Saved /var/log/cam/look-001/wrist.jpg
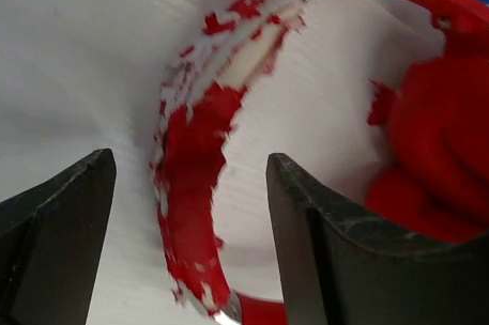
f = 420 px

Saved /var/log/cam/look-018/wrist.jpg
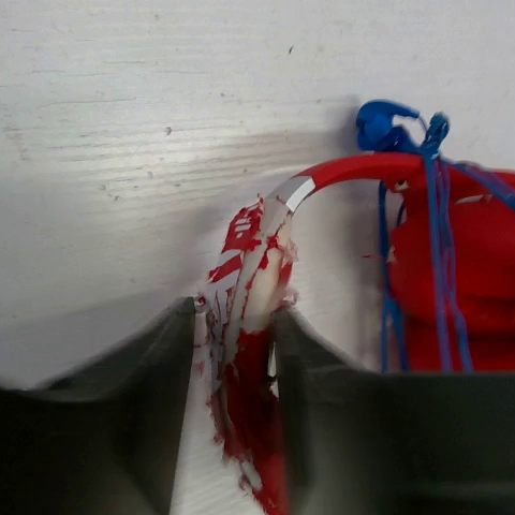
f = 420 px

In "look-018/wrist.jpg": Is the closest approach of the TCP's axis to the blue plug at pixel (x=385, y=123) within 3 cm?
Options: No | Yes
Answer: No
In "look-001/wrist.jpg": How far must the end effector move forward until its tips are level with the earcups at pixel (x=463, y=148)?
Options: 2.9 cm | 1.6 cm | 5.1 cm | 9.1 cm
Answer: 1.6 cm
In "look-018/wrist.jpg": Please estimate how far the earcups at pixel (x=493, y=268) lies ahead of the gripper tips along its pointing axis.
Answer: 2.3 cm.
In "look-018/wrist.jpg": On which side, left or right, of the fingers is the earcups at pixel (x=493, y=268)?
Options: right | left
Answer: right
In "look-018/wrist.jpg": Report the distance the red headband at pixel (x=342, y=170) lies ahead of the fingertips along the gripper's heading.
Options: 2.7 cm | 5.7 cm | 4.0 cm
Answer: 4.0 cm
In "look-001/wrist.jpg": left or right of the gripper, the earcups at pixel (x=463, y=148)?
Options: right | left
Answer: right
